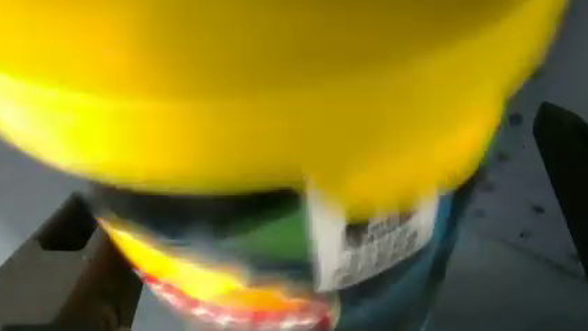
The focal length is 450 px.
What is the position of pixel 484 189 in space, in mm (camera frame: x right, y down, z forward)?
(98, 12, 229)

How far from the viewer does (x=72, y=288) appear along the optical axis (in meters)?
0.078

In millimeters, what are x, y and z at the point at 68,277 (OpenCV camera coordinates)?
(-37, 18, 79)

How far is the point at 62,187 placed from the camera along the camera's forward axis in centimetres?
31.1

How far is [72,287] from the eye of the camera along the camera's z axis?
78 millimetres

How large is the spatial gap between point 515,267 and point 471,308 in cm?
3.3

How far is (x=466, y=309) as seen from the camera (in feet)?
0.740

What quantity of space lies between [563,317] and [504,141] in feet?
0.296

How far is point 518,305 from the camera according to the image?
0.732 ft

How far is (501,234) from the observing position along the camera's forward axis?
0.239 m

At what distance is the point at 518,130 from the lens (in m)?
0.201

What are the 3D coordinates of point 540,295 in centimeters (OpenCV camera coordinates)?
(12.3, 6.5, 22.4)

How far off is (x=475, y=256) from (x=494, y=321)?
0.033 metres

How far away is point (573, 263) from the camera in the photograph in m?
0.225

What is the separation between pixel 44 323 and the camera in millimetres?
72
